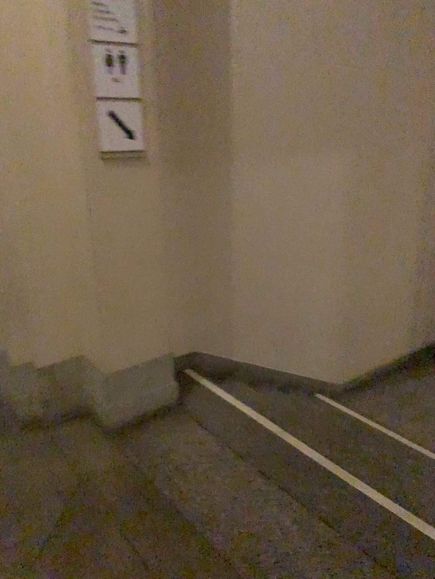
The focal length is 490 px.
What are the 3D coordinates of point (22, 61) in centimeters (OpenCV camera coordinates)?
(-85, -98, 211)

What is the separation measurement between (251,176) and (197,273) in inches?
28.6

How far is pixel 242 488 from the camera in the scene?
2086 mm

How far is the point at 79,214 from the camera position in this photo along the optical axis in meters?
2.27

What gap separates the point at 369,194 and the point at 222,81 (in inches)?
66.0

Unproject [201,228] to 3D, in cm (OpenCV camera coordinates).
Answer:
(-10, -37, 301)

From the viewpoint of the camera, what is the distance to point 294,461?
2.25 metres

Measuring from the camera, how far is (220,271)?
3178 mm

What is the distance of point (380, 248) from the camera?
4.20 meters

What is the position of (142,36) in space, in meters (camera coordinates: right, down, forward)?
(-0.33, -1.09, 2.10)

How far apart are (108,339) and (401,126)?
3.01m

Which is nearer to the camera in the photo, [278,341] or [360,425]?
[360,425]

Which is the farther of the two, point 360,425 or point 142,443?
point 360,425

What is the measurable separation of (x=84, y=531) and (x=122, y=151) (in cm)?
159

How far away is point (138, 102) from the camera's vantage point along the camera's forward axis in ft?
7.07

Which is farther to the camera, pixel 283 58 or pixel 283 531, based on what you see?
pixel 283 58

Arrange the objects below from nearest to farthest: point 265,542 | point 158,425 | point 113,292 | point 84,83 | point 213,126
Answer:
point 265,542 → point 84,83 → point 113,292 → point 158,425 → point 213,126

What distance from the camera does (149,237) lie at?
2367 millimetres

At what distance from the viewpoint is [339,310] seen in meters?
4.04

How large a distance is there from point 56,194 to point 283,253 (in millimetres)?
1723

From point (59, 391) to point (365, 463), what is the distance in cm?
159

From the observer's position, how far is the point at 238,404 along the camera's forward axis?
8.81 feet

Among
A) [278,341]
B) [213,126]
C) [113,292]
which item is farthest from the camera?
[278,341]
